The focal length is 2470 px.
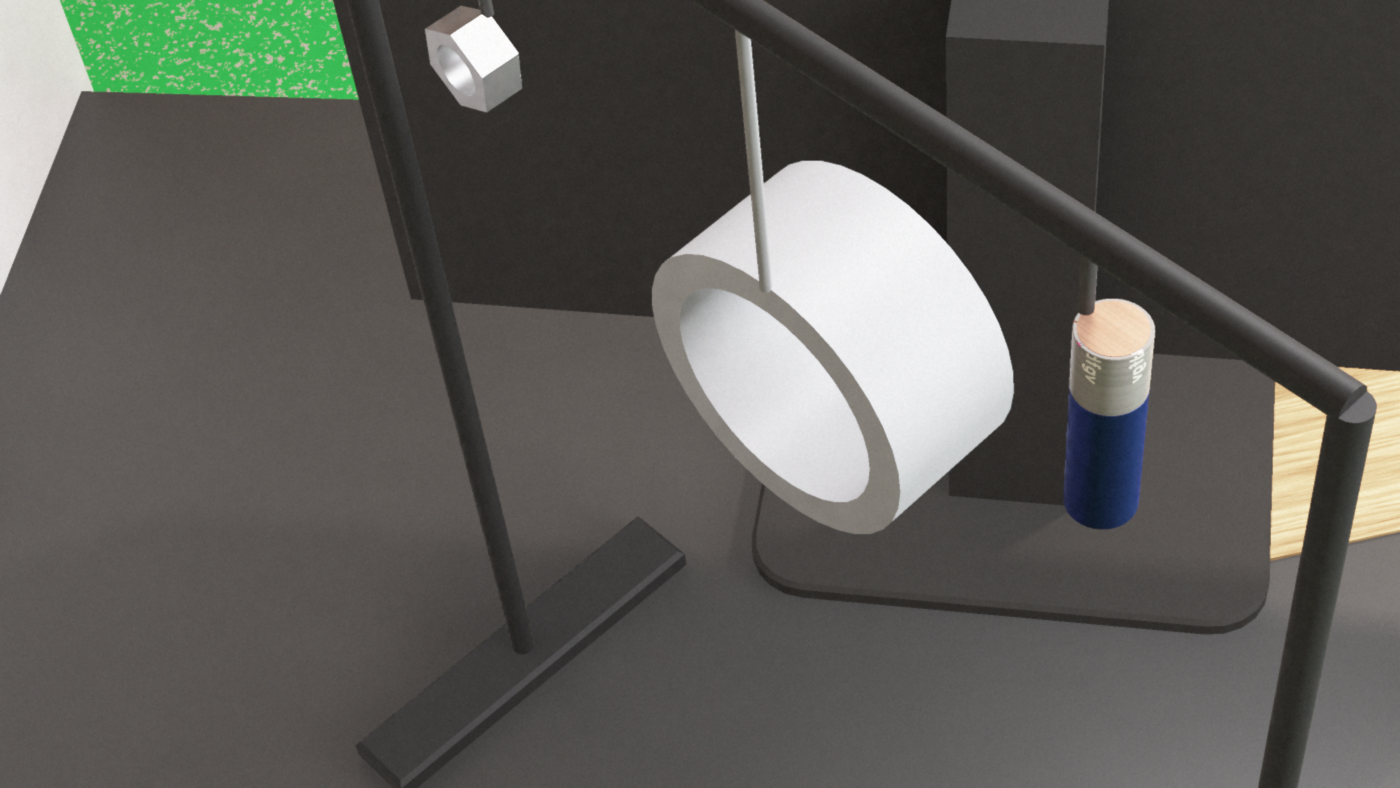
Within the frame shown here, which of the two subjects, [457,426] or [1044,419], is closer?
[457,426]

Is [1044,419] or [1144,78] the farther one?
[1044,419]

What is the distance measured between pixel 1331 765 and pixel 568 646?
0.316 meters

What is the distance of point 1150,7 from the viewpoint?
34.48 inches

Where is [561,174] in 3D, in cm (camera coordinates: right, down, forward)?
(-5.6, -8.8, 99.5)

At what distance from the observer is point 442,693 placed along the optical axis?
3.389 ft

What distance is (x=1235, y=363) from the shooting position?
1.109m

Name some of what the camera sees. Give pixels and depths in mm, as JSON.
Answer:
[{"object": "nut", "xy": [474, 58], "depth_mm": 698}]

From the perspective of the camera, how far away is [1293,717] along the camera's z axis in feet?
1.939

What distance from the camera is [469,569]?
1087 millimetres

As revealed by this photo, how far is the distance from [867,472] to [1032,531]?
0.344m

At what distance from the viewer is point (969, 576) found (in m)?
1.048

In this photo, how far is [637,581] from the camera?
106.1 centimetres

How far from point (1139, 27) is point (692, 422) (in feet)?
1.070

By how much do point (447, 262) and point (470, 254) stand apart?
0.042 ft

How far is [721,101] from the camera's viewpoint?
94.8cm

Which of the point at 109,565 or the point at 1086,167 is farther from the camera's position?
the point at 109,565

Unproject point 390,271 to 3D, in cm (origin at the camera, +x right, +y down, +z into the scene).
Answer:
(-15.1, -6.0, 120.3)
